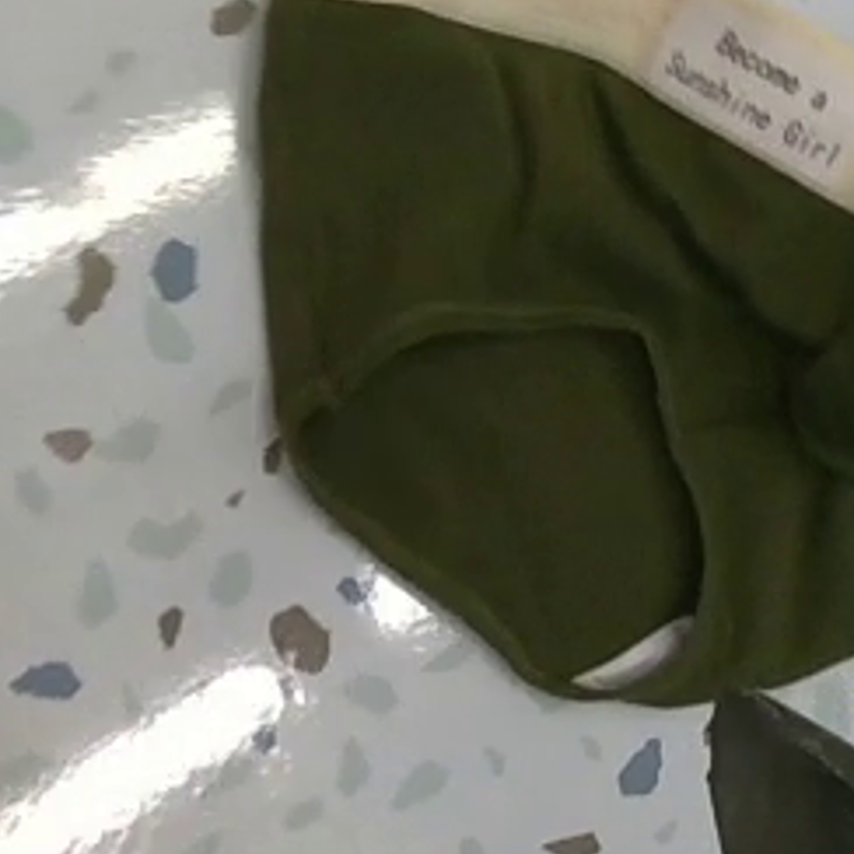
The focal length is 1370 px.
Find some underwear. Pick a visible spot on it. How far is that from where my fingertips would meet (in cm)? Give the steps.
Where the fingertips would meet: at (310, 716), depth ~ 14.8 cm
Underwear: at (638, 278), depth ~ 38.2 cm
Ahead = object depth - fingertip depth = 38.2 - 14.8 = 23.4 cm
Right of the fingertips ~ 7.9 cm
Down from the fingertips ~ -8.4 cm
Total distance = sqrt(ahead**2 + right**2 + down**2) = sqrt(23.4**2 + 7.9**2 + (-8.4)**2) = 26.1 cm
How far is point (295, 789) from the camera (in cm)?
35.3
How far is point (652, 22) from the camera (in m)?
0.381
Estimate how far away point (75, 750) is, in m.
0.330
